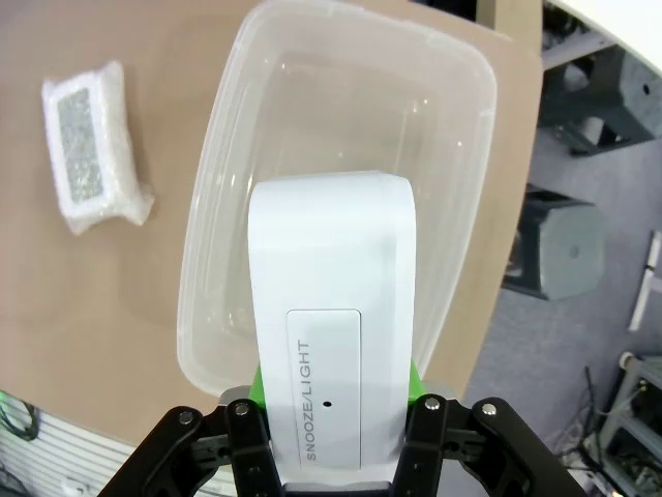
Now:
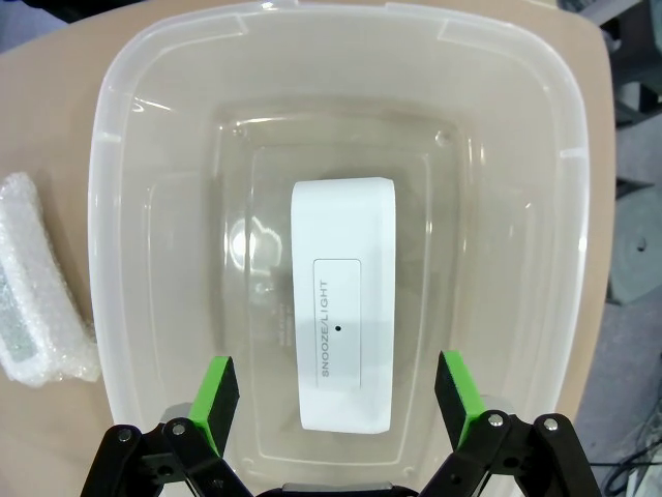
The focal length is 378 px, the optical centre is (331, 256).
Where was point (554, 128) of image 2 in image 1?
[478, 97]
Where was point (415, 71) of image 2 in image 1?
[409, 57]
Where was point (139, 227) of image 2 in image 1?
[236, 103]
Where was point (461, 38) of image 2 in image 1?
[437, 44]
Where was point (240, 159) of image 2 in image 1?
[288, 88]
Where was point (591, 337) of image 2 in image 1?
[501, 258]
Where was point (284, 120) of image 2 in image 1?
[321, 71]
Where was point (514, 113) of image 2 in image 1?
[460, 89]
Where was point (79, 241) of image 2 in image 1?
[151, 121]
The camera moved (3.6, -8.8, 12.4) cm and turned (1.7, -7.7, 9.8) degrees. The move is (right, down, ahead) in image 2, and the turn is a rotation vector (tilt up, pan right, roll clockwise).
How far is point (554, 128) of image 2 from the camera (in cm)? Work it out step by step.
Same point in image 1: (478, 97)
Lens distortion: too large to triangulate
Depth by eye ≈ 13.4 cm
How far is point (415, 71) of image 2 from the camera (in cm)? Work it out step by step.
Same point in image 1: (409, 57)
Lens distortion: too large to triangulate
Depth by eye ≈ 16.0 cm
